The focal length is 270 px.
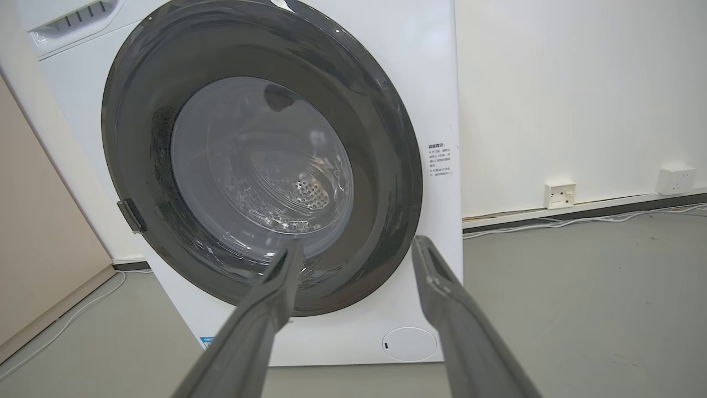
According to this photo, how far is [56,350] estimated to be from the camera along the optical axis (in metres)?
0.754

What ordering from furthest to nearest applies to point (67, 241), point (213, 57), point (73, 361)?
point (67, 241) > point (73, 361) > point (213, 57)

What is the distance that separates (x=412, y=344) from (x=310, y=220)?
1.009ft

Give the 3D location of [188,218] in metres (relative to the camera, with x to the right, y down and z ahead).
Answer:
(-0.276, 0.030, 0.449)

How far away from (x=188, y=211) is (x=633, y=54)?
1.115 metres

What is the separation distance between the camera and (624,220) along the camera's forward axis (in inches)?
34.03

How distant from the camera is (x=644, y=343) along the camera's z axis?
0.511m

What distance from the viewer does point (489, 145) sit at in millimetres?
828

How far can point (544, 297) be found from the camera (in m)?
0.662

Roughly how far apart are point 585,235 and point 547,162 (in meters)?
0.265

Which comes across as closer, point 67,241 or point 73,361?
point 73,361

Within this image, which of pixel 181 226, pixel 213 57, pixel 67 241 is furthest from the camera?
pixel 67 241

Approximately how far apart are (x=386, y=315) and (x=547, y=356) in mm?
355

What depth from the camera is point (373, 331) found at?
1.659 feet

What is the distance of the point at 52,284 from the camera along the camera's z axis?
867 millimetres

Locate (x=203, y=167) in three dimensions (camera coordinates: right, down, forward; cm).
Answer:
(-24.5, -5.4, 43.8)

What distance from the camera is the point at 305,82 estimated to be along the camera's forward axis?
12.58 inches

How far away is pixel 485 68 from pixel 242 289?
31.31 inches

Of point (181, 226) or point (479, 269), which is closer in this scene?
point (181, 226)

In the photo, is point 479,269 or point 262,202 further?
point 479,269

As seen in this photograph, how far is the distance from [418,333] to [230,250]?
14.46 inches

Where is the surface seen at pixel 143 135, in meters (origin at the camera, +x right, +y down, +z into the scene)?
(-0.310, -0.096, 0.390)

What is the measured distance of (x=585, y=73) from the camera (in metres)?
0.700
